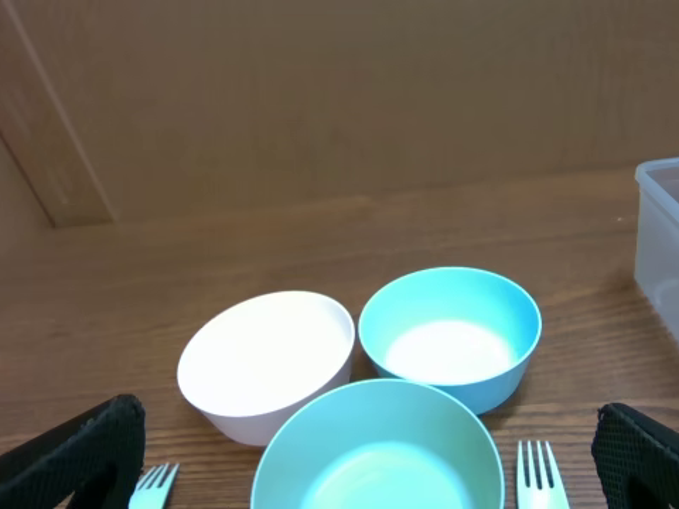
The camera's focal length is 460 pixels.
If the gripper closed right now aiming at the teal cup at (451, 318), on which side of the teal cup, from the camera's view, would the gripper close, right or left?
Left
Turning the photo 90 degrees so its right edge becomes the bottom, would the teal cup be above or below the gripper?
Below
